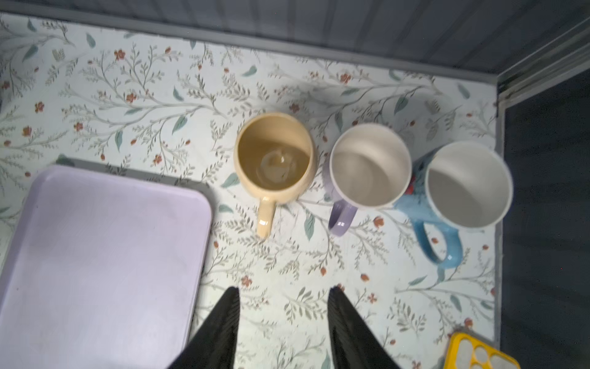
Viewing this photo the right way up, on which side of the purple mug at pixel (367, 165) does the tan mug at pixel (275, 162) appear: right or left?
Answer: left
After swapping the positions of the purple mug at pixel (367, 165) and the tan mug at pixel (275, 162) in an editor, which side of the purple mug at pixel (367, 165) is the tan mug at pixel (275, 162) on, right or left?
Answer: right
